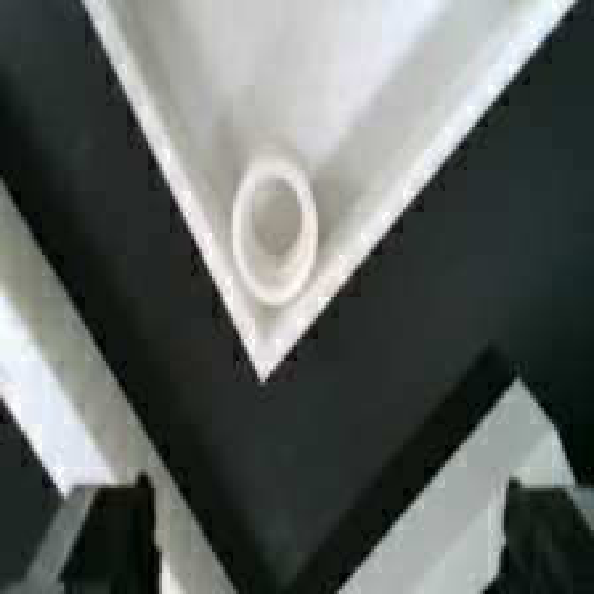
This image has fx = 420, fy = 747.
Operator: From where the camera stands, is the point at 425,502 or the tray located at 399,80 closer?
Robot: The tray located at 399,80 is closer.
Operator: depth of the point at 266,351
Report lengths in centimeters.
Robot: About 15.3 cm from the camera.
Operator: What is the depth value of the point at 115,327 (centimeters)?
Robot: Approximately 18.9 cm.
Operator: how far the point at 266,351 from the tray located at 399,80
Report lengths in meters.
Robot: ~0.081 m
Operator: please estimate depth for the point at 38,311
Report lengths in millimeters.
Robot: Estimated at 170 mm.
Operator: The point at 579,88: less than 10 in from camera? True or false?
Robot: True.
